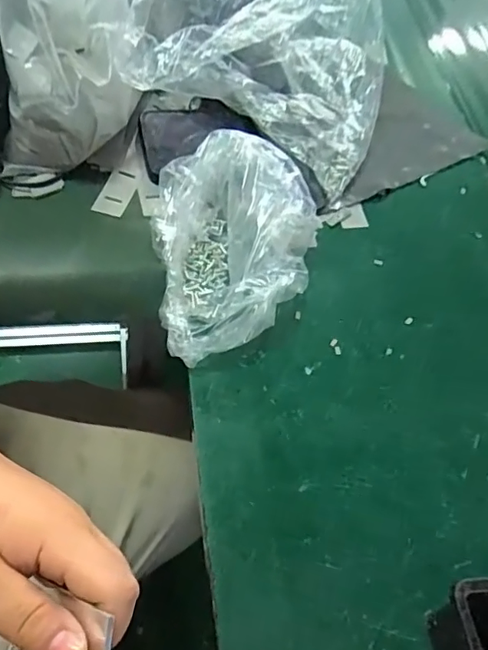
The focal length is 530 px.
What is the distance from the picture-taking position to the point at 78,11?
389 mm

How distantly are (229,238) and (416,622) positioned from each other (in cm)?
28.6

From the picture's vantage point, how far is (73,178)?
44.3cm

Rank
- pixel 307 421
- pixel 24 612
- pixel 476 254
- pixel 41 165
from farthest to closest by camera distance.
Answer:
1. pixel 476 254
2. pixel 41 165
3. pixel 307 421
4. pixel 24 612

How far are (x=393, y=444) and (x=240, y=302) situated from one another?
139mm

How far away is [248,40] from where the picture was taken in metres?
0.417

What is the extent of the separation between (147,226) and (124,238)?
0.020m

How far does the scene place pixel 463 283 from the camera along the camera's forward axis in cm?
45.5

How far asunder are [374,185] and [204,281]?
184mm

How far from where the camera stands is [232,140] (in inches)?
15.88

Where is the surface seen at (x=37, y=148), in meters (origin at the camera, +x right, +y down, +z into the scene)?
(-0.166, -0.137, 0.411)

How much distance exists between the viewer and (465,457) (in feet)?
1.244

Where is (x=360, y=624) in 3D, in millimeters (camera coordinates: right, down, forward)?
(63, 173, 305)

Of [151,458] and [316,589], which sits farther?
[151,458]

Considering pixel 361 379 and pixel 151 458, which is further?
pixel 151 458

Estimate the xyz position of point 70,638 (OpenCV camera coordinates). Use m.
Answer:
(-0.070, 0.127, 0.192)

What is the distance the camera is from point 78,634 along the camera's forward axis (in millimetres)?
194

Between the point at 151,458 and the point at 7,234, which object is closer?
the point at 7,234

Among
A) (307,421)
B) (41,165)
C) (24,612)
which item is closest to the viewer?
(24,612)

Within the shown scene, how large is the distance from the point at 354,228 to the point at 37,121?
0.264 metres

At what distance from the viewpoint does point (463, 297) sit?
445 millimetres

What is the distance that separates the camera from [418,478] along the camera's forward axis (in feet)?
1.194

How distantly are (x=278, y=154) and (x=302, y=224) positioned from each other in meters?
0.053
